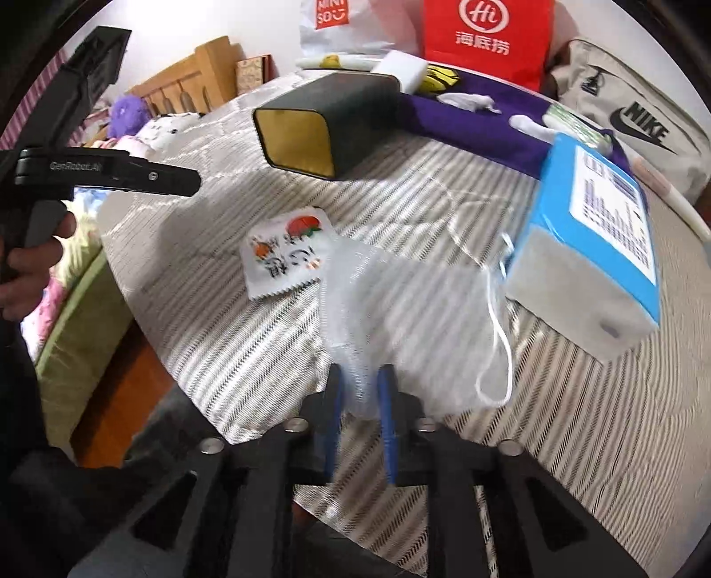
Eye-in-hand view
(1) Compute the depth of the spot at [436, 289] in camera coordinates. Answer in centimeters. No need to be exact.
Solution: 15 centimeters
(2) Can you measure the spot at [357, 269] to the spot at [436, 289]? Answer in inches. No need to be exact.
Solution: 2 inches
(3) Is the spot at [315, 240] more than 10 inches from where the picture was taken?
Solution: no
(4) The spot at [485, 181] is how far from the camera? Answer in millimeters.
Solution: 199 millimeters
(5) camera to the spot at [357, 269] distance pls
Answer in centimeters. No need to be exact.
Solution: 16 centimeters
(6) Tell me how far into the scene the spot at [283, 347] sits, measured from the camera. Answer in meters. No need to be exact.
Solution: 0.14 meters
